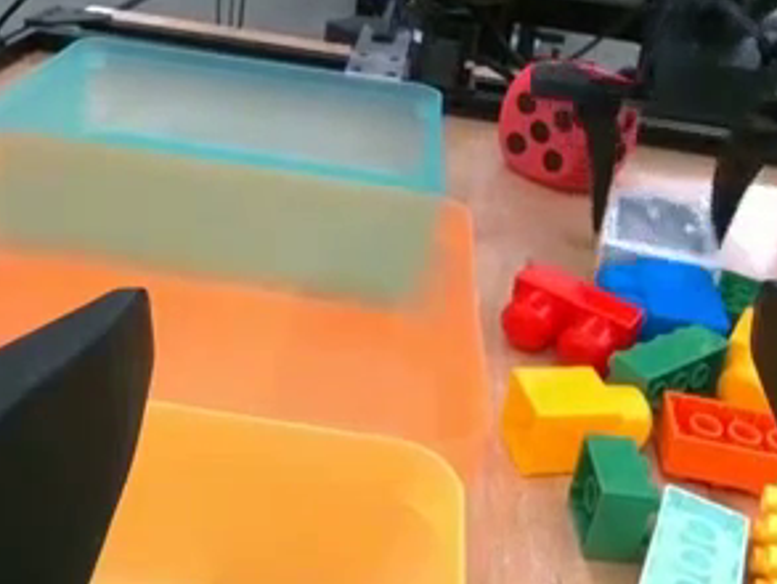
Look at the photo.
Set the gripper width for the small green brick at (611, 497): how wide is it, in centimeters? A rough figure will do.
3 centimeters wide.

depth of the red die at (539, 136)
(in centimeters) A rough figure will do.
About 63 centimeters.

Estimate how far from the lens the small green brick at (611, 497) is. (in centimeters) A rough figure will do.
30 centimeters from the camera.

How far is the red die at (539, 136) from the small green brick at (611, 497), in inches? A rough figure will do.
Around 14 inches, point to point.

